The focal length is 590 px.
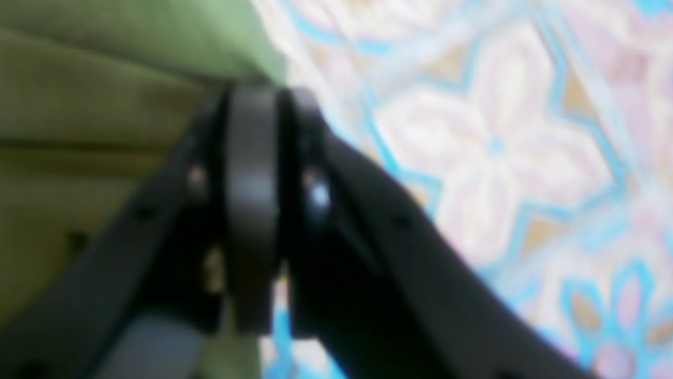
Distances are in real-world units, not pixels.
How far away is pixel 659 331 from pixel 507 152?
0.278 feet

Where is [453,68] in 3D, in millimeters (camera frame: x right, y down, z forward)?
(40, -43, 210)

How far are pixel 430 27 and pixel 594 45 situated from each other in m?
0.059

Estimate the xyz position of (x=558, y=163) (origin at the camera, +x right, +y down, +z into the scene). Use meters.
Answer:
(0.077, -0.009, 0.218)

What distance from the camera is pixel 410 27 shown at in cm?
20.7

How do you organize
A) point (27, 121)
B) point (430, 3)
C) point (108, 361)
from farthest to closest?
point (430, 3)
point (27, 121)
point (108, 361)

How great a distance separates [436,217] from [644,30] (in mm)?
101

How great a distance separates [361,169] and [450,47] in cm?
12.8

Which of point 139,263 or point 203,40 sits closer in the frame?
point 139,263

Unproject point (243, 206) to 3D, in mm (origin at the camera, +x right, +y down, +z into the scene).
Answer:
(-15, 3, 93)

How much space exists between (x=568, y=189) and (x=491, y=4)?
0.071m

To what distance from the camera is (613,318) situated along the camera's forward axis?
224mm

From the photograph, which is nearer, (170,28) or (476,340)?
(476,340)

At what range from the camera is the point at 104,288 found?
68 mm

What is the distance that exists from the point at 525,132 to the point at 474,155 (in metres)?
0.020

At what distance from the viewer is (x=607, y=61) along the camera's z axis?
0.219 m

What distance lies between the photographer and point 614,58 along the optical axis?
0.720ft

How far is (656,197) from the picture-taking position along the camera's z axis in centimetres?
22.4

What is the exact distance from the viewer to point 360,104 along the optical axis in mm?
206

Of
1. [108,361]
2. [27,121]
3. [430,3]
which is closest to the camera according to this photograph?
[108,361]

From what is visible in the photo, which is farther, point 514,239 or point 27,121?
point 514,239

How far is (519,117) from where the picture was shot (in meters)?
0.215

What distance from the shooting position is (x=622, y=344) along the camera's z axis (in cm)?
22.5
